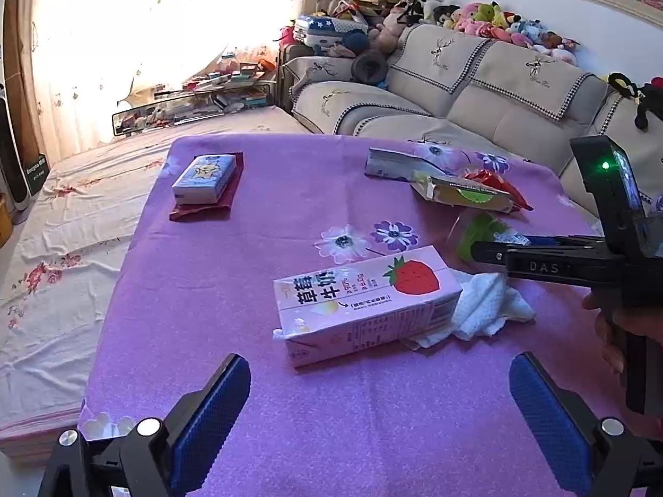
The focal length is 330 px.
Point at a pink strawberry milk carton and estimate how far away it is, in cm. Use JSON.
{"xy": [363, 302], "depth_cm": 20.8}
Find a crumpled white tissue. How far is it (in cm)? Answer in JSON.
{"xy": [485, 310], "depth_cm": 24.5}
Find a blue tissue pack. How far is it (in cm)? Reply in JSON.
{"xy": [203, 177], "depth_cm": 30.6}
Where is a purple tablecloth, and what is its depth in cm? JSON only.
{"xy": [378, 450], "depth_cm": 17.6}
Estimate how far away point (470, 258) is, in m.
0.300
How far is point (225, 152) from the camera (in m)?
0.387
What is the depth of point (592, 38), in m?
1.065
